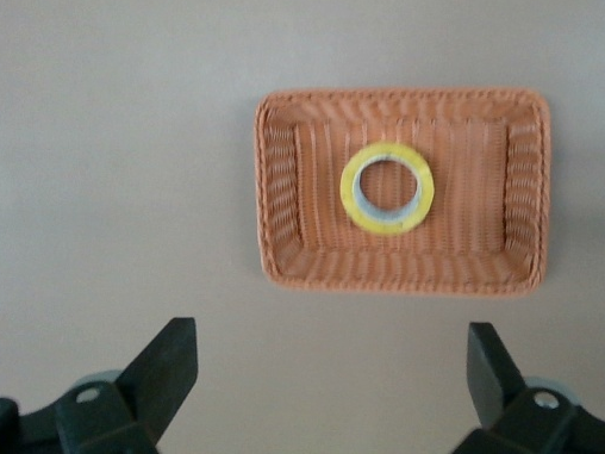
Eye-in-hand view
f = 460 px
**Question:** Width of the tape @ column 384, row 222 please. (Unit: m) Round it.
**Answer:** The tape @ column 384, row 222: about 0.11 m.

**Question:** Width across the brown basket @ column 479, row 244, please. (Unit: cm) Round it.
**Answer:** I'd say 24 cm.

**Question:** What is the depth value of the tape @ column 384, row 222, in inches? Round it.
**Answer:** Close to 22 in.

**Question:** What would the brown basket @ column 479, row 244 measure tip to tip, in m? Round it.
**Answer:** About 0.34 m.

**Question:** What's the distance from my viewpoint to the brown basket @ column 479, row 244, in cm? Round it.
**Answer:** 61 cm.

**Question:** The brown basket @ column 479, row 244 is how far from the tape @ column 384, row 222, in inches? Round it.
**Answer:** It comes to 5 in.

